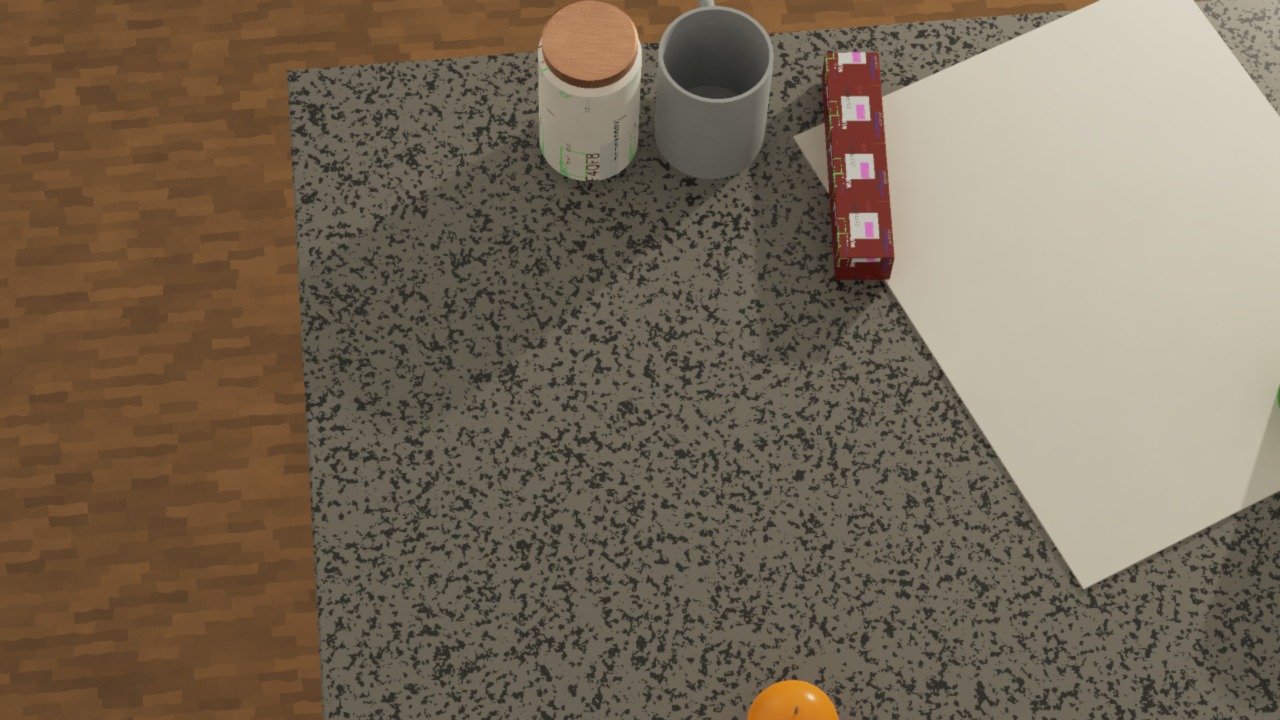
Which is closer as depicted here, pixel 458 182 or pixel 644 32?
pixel 458 182

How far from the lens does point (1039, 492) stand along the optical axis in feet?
6.41

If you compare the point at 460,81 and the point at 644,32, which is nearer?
the point at 460,81

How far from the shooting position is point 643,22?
3126mm

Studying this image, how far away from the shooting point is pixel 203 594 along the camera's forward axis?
2784mm

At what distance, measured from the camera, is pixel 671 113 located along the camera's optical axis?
2.01m

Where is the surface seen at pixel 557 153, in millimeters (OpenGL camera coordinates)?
(-64, 159, -2040)

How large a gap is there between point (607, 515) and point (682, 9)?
131.1 centimetres

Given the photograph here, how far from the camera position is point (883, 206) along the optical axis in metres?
2.02

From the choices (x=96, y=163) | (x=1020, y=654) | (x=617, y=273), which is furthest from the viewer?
(x=96, y=163)

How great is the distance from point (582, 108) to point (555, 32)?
60mm

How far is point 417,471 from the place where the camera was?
1.95 metres

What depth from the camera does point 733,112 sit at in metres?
1.99

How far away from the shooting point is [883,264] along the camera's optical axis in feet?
6.59

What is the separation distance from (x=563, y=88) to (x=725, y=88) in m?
0.20

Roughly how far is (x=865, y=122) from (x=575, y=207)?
234 millimetres

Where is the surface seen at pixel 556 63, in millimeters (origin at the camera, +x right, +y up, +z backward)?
(-61, 218, -1943)

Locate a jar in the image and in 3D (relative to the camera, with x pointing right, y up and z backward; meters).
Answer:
[589,90], at (-0.037, 0.199, -1.952)

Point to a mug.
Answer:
[712, 70]
